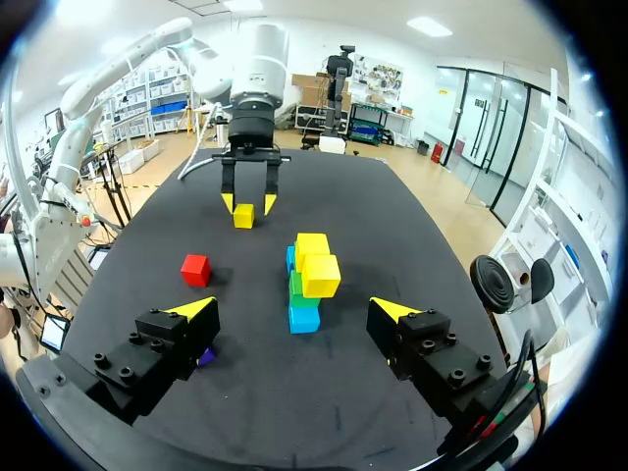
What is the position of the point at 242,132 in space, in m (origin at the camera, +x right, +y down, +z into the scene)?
(-0.078, -0.129, 0.254)

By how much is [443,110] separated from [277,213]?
503.4 cm

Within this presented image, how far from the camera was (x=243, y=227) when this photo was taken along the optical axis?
34.5 centimetres

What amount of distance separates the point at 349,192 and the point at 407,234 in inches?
6.69

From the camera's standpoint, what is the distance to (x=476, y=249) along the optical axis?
1570 millimetres

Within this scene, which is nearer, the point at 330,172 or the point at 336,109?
the point at 330,172

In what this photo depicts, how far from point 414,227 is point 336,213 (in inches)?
7.00

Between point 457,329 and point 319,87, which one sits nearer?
point 457,329

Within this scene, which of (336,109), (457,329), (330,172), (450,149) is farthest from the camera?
(450,149)

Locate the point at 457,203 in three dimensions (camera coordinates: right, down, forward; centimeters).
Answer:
(219.8, -34.3, 228.1)

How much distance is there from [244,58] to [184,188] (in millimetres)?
317

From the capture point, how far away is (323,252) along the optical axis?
0.197 m

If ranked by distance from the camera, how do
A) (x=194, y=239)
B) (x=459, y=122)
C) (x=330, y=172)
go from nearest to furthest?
(x=194, y=239) < (x=330, y=172) < (x=459, y=122)

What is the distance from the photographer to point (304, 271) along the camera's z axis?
187 millimetres

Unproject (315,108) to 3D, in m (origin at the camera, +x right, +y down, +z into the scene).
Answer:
(0.271, -2.182, 3.330)

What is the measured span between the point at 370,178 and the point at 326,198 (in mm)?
201

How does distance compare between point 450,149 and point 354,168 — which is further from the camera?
point 450,149

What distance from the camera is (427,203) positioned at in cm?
212.9

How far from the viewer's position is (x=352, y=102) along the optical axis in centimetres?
353.0

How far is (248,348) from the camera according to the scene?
0.195 m

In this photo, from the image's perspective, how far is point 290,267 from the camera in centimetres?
26.6

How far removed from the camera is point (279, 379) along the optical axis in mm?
172

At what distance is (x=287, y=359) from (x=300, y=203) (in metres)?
0.299
